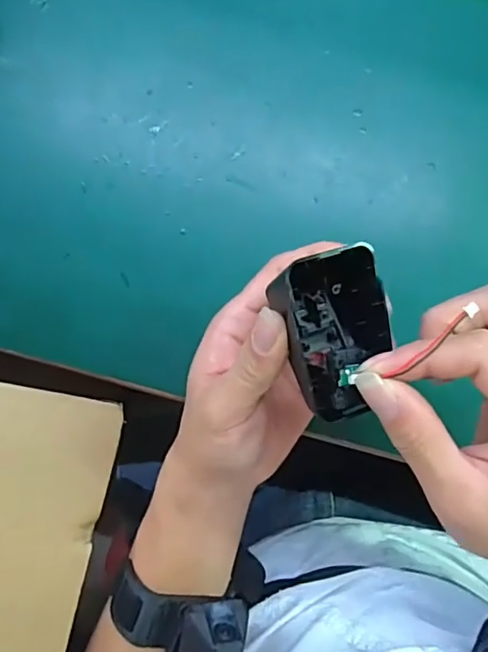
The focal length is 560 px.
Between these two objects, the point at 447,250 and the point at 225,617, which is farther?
the point at 447,250

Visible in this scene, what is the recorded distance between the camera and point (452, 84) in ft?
1.165

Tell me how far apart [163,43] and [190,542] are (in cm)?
30.4

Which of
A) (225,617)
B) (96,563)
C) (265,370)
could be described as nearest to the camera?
(265,370)

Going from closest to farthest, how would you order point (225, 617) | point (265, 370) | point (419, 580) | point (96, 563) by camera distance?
point (265, 370)
point (225, 617)
point (96, 563)
point (419, 580)

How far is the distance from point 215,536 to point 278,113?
0.851 ft

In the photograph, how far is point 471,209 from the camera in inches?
13.68

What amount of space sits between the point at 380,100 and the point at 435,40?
58mm

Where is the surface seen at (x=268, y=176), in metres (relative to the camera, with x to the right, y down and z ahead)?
(0.016, -0.095, 0.352)

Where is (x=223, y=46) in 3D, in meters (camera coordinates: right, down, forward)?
(-0.012, -0.181, 0.356)

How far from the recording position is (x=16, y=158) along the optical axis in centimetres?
36.3

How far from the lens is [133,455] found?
1.156 ft

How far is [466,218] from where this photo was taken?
0.347 meters

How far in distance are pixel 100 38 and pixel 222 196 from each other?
5.13 inches

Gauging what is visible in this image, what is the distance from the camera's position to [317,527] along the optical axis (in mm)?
428

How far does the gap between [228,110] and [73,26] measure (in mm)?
116

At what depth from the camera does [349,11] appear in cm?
35.2

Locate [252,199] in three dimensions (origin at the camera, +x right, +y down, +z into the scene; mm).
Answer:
(6, -80, 351)

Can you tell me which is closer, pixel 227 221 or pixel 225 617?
pixel 225 617

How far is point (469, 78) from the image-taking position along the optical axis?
35.6cm

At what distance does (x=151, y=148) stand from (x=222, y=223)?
67 mm

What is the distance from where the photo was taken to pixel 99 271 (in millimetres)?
357

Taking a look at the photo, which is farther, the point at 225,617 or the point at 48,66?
the point at 48,66
